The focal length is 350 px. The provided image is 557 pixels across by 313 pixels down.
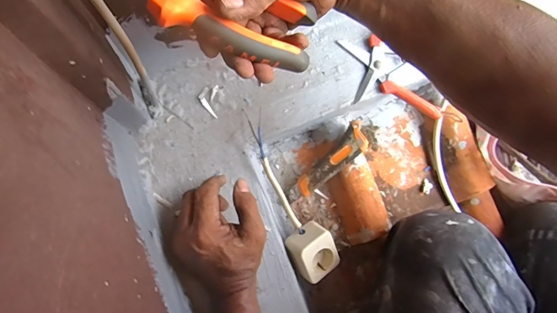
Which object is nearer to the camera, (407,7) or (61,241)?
(61,241)

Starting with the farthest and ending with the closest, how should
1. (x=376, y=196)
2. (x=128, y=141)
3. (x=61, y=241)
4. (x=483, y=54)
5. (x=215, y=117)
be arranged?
(x=376, y=196) → (x=215, y=117) → (x=128, y=141) → (x=483, y=54) → (x=61, y=241)

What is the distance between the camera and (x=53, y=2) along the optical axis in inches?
10.20

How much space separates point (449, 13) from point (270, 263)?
1.143 ft

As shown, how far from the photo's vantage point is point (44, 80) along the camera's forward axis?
270 mm

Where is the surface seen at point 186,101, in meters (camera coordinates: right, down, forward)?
(-0.122, -0.073, 0.469)

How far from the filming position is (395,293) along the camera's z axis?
428 mm

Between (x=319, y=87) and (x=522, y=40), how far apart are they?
263 millimetres

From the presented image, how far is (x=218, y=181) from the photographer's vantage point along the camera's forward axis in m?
0.416

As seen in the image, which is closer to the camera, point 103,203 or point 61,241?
point 61,241

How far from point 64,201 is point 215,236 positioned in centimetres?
16.8

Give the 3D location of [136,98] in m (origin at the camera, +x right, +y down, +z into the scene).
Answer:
(-0.167, -0.068, 0.415)

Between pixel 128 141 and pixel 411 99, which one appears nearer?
pixel 128 141

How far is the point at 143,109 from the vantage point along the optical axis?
0.429 metres

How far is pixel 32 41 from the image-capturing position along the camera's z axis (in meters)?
0.257

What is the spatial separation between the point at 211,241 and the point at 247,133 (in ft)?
0.544

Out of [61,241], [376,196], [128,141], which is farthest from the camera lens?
[376,196]

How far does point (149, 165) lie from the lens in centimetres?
44.9

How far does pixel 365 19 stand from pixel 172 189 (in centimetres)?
30.1

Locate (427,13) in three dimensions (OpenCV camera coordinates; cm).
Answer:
(12.3, -11.8, 29.2)

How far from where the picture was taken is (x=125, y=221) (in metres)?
0.334

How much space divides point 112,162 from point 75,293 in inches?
6.45

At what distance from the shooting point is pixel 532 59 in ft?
0.883
